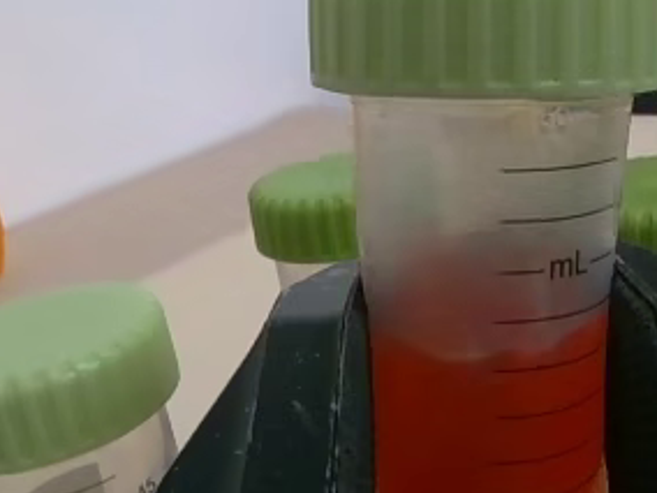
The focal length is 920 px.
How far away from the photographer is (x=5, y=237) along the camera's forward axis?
0.604 metres

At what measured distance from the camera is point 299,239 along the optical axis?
0.165 metres

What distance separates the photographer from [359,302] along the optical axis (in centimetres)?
8.9

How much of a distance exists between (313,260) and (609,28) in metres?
0.101

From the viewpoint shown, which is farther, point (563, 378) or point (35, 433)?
point (35, 433)

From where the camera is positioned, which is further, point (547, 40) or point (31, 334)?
point (31, 334)

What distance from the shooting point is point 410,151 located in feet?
0.258

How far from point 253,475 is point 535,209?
0.032 metres

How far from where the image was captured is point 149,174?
2.250 ft

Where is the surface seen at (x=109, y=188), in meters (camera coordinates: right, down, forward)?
(-0.156, -0.043, 0.667)

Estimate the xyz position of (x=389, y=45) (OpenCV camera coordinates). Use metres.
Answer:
(0.005, -0.016, 0.073)

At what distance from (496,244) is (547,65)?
16mm

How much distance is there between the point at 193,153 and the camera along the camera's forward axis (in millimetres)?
727

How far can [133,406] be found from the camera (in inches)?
4.91

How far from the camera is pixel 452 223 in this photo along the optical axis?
79 millimetres

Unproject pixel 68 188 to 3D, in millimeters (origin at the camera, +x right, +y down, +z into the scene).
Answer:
(-182, -42, 656)

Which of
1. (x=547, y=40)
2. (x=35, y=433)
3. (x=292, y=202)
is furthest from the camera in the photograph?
(x=292, y=202)

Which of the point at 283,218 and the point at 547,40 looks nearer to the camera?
the point at 547,40

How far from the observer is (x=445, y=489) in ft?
0.291

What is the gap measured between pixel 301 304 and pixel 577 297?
2.5 centimetres

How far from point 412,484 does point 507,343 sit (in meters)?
0.019

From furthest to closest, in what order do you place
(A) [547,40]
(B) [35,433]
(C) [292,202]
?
(C) [292,202]
(B) [35,433]
(A) [547,40]
